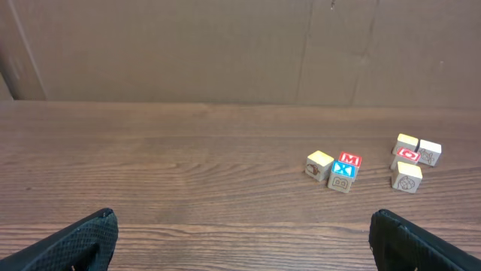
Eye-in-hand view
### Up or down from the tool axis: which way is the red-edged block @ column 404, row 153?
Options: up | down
down

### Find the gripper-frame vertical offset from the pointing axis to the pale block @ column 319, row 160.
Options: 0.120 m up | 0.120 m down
0.120 m down

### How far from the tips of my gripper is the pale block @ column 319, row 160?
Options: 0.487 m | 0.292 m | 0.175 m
0.292 m

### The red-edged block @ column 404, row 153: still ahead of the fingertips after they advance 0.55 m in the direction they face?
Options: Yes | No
No

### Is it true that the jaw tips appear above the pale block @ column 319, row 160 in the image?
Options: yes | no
no

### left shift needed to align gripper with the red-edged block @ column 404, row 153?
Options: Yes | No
No

